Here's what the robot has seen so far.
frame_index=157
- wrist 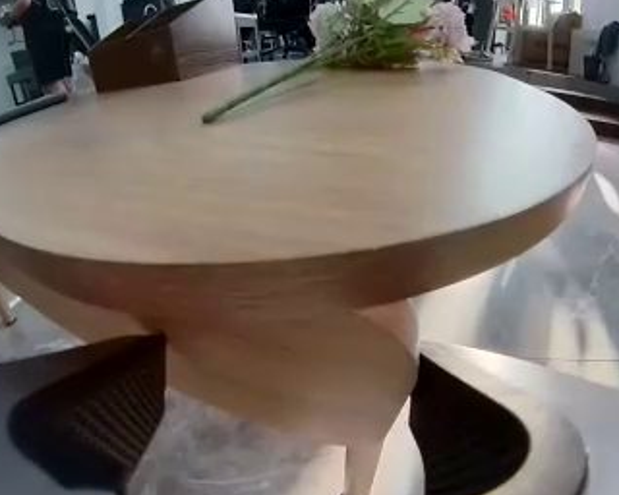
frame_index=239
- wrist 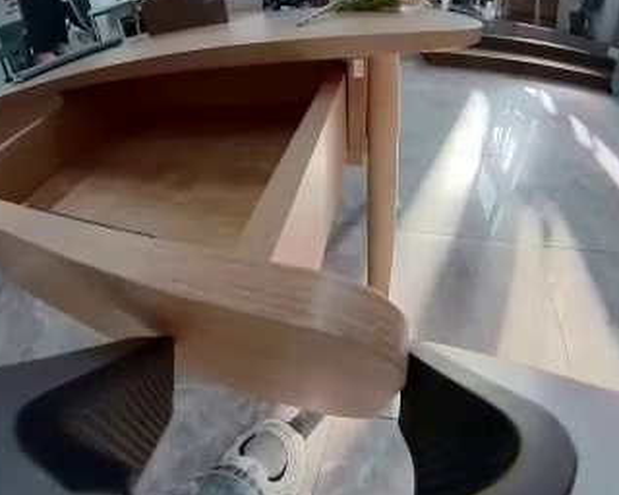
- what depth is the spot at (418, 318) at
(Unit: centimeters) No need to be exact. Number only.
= 51
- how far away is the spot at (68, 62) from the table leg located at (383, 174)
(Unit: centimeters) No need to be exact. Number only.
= 57
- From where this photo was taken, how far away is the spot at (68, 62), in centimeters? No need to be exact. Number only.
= 36
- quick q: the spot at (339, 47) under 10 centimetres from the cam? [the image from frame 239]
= no
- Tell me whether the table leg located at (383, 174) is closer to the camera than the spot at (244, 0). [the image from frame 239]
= yes
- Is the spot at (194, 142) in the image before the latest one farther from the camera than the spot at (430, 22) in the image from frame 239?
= no
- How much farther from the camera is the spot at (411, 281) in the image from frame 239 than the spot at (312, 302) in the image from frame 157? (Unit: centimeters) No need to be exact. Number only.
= 51
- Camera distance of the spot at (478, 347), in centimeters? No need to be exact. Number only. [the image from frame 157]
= 50
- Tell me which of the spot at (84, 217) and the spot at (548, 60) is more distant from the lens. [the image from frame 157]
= spot at (548, 60)
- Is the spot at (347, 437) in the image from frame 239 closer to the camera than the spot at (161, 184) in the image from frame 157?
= no
